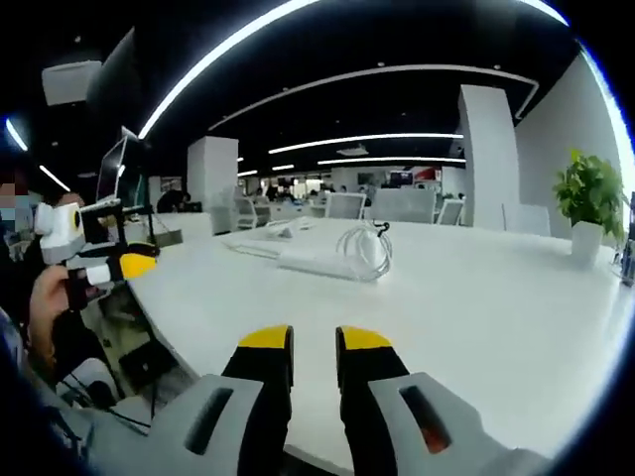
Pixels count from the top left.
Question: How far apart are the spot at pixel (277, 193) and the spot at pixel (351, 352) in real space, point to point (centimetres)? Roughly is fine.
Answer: 520

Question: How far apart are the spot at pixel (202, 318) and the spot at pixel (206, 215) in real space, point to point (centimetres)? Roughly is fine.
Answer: 220

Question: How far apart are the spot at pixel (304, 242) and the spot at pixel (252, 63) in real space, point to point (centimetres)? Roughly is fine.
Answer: 290

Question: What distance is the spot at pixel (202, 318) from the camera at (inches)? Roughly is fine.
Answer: 8

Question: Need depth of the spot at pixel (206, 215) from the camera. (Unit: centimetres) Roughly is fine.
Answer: 210

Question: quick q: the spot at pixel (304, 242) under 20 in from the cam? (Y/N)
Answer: N

